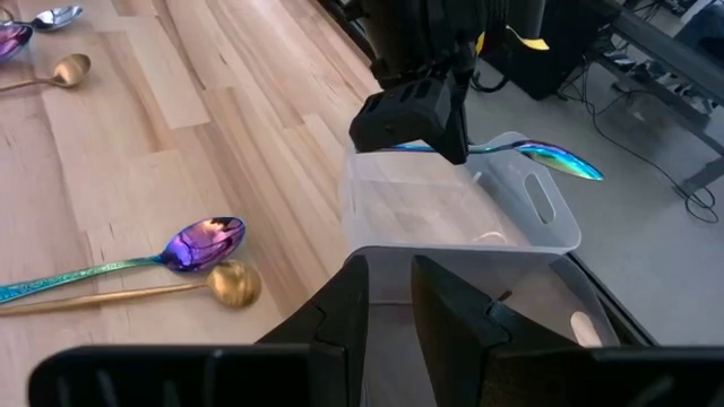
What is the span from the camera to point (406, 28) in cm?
22.6

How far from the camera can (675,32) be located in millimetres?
2056

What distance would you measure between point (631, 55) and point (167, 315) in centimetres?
306.1

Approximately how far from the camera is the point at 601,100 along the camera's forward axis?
8.530ft

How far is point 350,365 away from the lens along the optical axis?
0.227 feet

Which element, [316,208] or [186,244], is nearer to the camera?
[186,244]

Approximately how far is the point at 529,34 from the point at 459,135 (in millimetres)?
82

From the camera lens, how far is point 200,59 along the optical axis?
1.439 ft

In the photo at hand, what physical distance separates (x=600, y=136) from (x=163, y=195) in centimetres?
266.6

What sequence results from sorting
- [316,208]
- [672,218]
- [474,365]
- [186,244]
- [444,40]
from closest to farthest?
[474,365] < [444,40] < [186,244] < [316,208] < [672,218]

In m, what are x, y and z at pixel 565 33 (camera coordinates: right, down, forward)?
(1.151, -0.967, 2.025)

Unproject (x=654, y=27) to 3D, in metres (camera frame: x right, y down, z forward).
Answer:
(1.616, -0.978, 1.983)

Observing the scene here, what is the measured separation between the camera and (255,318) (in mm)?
280

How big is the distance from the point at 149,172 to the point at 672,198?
107.29 inches

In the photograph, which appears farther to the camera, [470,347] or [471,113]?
[471,113]

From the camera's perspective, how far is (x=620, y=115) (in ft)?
8.373

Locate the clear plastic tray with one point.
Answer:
(454, 209)

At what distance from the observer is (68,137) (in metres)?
0.329
